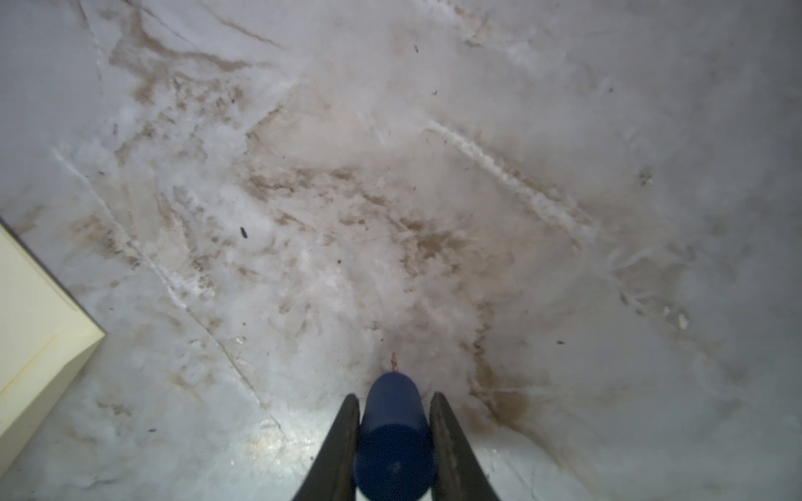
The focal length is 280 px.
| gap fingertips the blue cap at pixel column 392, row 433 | 18 mm |
